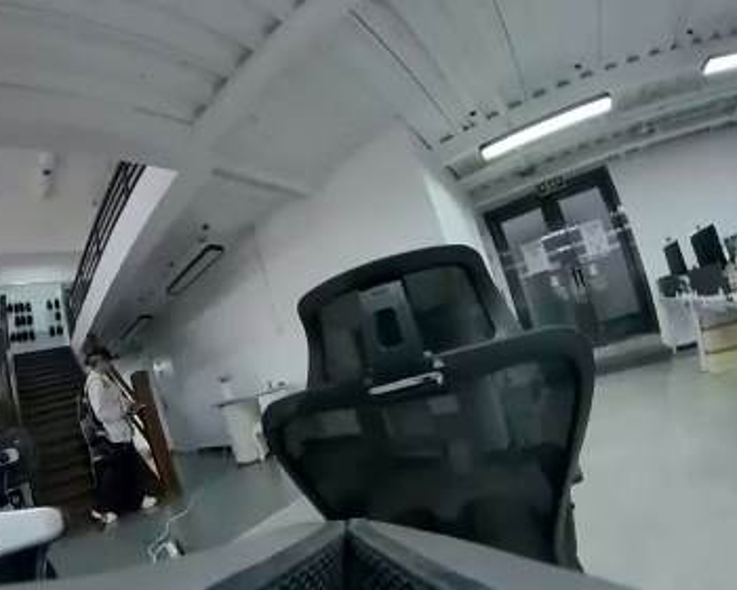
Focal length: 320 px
camera-to-surface at 144,414 distance (m) ... 2.56
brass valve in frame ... Nope
line length the surface at 135,175 to the surface at 308,138 (m) ... 1.72
measured depth of the person (m) ... 2.37
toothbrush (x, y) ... Not in view
